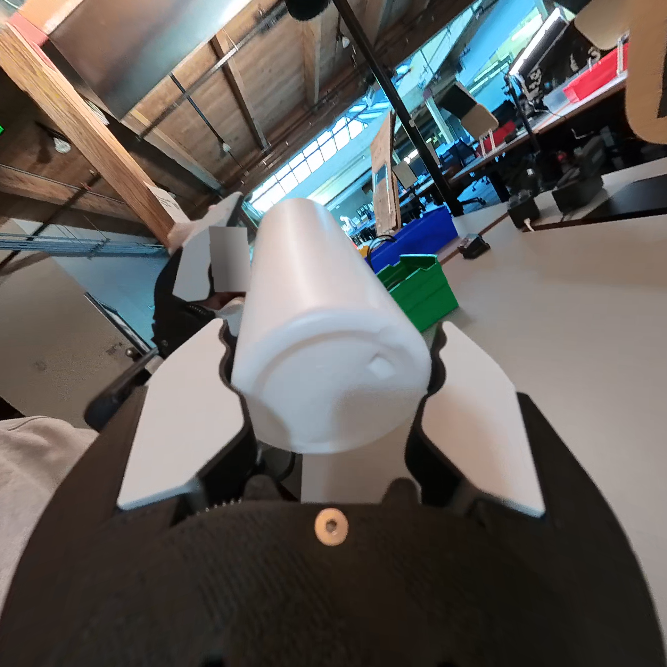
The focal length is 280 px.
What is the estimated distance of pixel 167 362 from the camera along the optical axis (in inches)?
3.74

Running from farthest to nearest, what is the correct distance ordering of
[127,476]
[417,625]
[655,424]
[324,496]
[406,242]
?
1. [406,242]
2. [324,496]
3. [655,424]
4. [127,476]
5. [417,625]

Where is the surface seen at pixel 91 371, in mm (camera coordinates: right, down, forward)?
(-3224, 501, 3723)

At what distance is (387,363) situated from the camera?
0.10 metres

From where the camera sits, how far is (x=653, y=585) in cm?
13.8

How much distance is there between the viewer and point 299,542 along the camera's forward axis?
48mm

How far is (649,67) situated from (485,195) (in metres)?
5.55

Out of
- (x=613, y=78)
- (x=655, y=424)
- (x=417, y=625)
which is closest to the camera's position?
(x=417, y=625)

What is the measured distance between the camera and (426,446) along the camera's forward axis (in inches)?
2.74

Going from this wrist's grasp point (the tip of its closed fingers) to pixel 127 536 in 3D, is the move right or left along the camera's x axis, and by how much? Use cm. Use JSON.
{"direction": "left", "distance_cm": 3.8}

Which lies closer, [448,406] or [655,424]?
[448,406]

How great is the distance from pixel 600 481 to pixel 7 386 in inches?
218.60

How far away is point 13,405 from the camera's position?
3.62 metres

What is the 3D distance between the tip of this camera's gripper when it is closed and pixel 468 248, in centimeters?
61.3

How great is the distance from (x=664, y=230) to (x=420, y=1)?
24.076 feet

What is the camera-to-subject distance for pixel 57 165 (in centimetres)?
312.2

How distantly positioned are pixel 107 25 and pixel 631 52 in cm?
269.2

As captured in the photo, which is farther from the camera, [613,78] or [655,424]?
[613,78]

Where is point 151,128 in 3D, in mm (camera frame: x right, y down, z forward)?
(-1932, -2179, 2972)

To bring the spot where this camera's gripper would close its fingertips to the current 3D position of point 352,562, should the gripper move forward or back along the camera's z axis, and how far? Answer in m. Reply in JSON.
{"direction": "back", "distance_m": 0.099}

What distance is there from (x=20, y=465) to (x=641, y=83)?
669 millimetres

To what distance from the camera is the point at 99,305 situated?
0.67m

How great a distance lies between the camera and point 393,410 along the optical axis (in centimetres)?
10.6

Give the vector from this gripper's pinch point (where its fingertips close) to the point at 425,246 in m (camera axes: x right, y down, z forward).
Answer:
(0.290, -0.267, 0.734)

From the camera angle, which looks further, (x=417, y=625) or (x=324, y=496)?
(x=324, y=496)

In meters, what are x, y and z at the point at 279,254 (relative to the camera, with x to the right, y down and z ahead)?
(-0.025, -0.036, 0.129)
